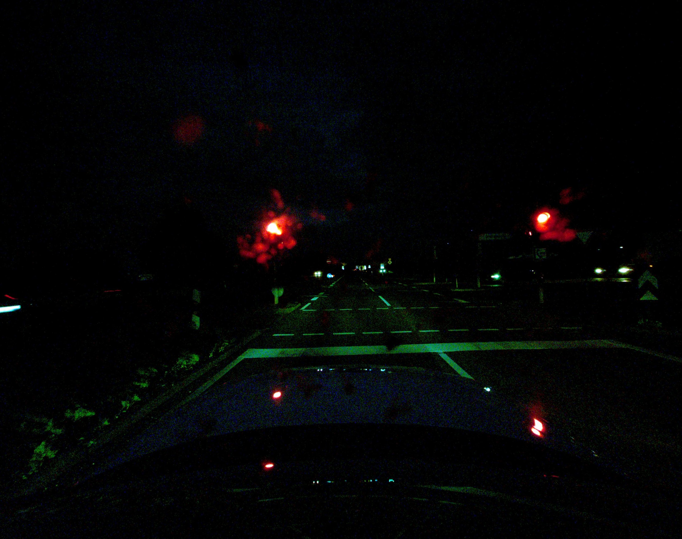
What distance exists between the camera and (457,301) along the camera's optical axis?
11517mm

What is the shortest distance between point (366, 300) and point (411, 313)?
4.14m

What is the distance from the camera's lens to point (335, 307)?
414 inches

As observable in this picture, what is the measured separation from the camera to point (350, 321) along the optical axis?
772 cm

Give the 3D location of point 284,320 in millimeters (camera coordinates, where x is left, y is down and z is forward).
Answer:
(1881, 1587, 7764)

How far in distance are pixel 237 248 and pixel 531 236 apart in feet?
111

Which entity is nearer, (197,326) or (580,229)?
(197,326)

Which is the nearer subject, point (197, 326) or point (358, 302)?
point (197, 326)

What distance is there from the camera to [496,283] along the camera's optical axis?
23.5 metres

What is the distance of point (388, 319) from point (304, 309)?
369 cm

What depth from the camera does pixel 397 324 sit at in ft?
23.4

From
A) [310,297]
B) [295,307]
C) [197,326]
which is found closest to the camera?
[197,326]

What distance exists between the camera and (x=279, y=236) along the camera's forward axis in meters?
11.1

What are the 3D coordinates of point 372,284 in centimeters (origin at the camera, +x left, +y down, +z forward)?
(-269, 165, 2524)

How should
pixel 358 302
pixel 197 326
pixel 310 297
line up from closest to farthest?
1. pixel 197 326
2. pixel 358 302
3. pixel 310 297

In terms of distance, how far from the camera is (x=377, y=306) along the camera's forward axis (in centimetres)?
1053

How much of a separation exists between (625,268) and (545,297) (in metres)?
19.0

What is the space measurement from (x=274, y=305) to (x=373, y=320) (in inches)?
190

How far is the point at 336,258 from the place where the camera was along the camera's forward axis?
35367 millimetres

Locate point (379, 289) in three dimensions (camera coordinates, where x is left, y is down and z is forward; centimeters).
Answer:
(-254, 160, 1933)

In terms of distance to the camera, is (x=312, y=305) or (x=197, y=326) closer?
(x=197, y=326)

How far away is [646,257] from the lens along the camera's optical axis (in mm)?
22995

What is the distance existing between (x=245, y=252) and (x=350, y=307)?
29346mm
